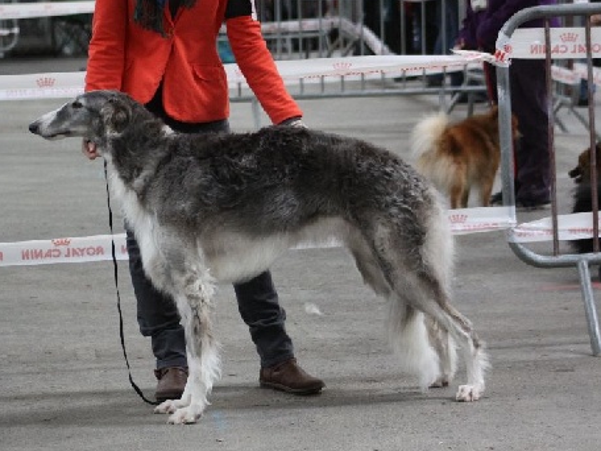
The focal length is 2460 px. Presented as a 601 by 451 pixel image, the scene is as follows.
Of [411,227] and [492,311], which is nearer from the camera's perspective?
[411,227]

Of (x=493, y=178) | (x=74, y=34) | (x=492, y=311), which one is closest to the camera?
(x=492, y=311)

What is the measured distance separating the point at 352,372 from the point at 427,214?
1351 mm

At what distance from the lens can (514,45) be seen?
11.2 metres

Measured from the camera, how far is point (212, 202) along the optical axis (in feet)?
31.1

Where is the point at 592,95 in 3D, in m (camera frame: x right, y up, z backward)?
(1.33, 0.59, -11.23)

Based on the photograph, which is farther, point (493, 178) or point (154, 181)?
point (493, 178)

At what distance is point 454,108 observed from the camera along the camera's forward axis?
25489 mm

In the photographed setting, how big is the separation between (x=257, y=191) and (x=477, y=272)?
494 cm

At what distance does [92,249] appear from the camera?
37.7ft

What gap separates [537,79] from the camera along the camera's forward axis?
16.7m

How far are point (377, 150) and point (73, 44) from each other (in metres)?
31.2

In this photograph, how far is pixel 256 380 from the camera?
418 inches

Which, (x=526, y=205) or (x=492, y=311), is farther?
(x=526, y=205)

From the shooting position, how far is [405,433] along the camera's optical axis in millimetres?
9119

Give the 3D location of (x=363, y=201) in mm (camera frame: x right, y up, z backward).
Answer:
(241, 94, -9468)

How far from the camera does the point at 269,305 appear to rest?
10.4 metres

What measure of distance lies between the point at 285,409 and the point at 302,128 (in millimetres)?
1130

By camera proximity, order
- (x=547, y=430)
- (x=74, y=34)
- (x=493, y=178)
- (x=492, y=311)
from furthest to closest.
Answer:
(x=74, y=34)
(x=493, y=178)
(x=492, y=311)
(x=547, y=430)

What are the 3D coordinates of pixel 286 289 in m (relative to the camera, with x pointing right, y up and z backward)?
(-0.08, -0.36, -13.76)

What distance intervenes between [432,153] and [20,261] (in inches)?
218

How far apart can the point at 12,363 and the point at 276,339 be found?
1.55 metres

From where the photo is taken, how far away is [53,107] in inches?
1092
